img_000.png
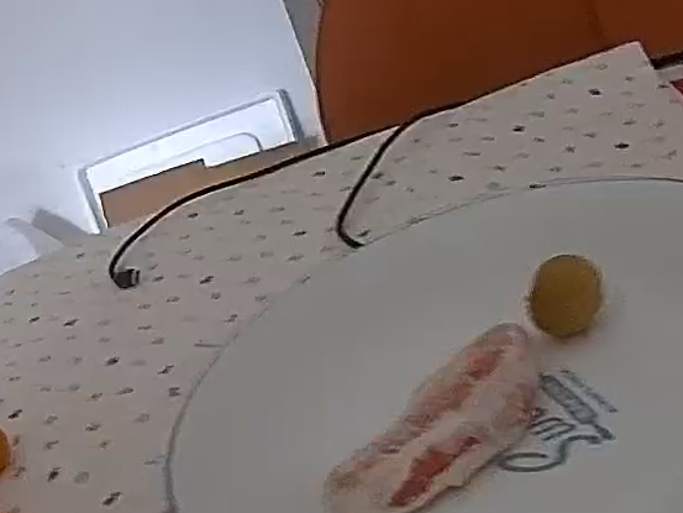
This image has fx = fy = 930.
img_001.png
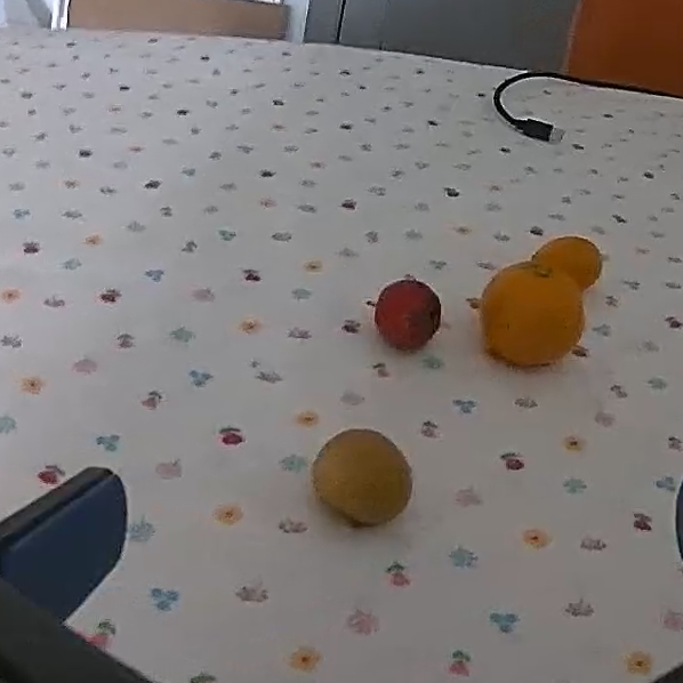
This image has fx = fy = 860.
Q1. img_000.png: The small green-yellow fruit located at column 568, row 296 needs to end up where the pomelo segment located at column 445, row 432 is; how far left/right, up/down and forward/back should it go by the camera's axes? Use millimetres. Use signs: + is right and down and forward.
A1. (-41, 40, -48)

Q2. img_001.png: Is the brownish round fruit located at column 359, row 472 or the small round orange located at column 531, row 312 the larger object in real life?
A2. small round orange

